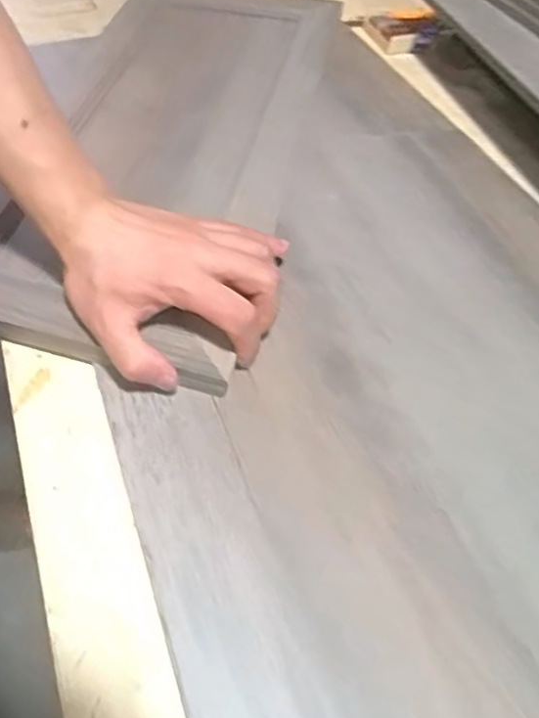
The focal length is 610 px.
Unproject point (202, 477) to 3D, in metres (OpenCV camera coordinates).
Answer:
(-0.042, 0.065, 0.344)

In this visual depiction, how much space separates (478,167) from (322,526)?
36.6 centimetres

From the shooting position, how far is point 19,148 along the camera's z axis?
1.068ft

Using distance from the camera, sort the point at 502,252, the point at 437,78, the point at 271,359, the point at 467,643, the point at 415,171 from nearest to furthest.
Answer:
the point at 467,643
the point at 271,359
the point at 502,252
the point at 415,171
the point at 437,78

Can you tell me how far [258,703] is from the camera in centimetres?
28.6

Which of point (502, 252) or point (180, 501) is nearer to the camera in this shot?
point (180, 501)

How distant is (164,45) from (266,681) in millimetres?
577

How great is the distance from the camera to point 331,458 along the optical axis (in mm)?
368

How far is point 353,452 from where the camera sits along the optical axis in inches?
14.64

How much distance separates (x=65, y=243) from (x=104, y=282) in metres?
0.037

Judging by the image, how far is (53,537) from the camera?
1.033ft

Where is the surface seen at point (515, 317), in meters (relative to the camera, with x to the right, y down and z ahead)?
(0.156, -0.031, 0.458)

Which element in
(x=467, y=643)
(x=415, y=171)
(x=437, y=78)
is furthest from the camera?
(x=437, y=78)

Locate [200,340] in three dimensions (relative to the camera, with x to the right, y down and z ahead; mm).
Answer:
(-47, -12, 378)

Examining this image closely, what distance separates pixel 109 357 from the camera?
362 millimetres

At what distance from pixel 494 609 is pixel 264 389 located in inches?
6.27

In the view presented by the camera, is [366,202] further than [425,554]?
Yes

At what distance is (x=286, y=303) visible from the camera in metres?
0.434

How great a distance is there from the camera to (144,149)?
20.02 inches

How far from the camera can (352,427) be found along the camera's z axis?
382mm

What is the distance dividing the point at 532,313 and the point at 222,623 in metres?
0.300

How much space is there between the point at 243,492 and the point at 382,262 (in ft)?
0.715
